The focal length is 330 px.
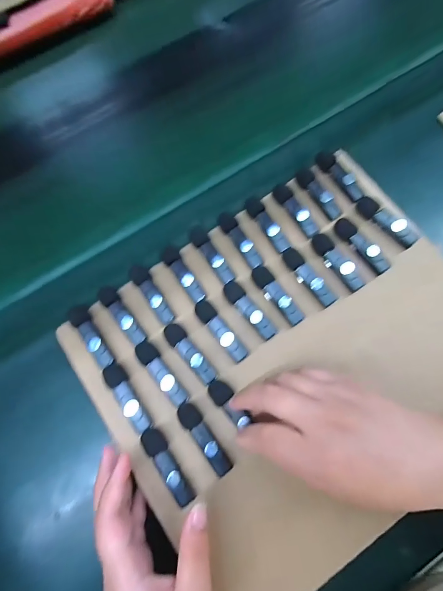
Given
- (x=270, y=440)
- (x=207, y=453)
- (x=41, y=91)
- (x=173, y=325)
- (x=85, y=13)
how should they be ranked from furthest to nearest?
(x=41, y=91)
(x=85, y=13)
(x=173, y=325)
(x=207, y=453)
(x=270, y=440)

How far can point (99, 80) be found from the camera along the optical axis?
625 millimetres

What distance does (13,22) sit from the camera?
1.503 ft

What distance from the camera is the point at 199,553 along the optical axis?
0.217 meters

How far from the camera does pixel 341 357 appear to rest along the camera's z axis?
0.291 meters

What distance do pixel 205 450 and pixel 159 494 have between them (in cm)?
5.7

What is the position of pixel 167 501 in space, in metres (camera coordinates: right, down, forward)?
(-0.045, 0.173, 0.275)

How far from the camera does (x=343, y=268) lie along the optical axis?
301 millimetres

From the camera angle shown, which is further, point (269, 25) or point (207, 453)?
point (269, 25)

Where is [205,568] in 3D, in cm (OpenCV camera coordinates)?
(-1.1, 18.0, 21.6)

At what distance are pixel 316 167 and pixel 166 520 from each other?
0.356m

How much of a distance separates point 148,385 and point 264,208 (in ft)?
0.671

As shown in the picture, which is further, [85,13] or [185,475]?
[85,13]

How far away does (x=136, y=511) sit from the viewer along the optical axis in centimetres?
27.4

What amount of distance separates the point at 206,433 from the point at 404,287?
0.739ft

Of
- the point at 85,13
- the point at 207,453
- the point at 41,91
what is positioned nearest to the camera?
the point at 207,453

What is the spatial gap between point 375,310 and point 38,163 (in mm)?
747

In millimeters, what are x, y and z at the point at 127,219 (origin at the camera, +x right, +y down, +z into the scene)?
(-244, -196, 847)

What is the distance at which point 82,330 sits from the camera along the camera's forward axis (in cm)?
29.7

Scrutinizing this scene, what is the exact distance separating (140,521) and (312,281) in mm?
253

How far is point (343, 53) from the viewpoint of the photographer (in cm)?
51.8

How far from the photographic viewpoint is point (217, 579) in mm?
252
